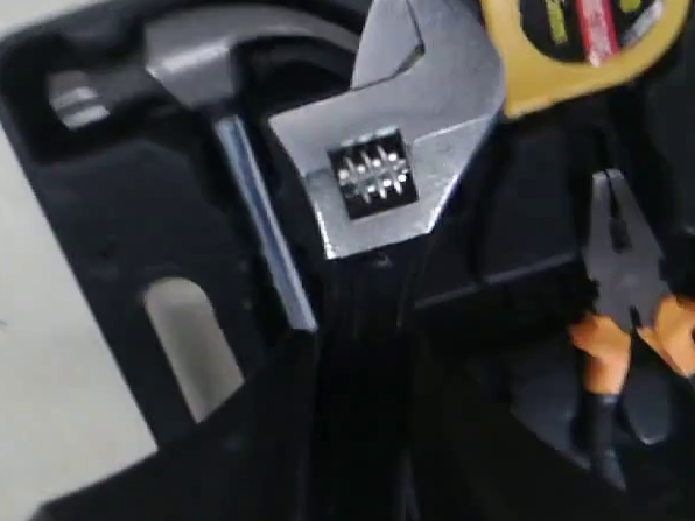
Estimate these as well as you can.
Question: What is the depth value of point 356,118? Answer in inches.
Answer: roughly 4.2 inches

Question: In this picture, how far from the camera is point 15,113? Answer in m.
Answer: roughly 0.174 metres

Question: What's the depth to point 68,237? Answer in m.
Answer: roughly 0.184 metres

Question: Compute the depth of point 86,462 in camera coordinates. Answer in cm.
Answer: roughly 22.6 centimetres

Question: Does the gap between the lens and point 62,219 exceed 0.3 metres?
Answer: no

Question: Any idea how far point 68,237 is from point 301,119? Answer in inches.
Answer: roughly 4.4 inches

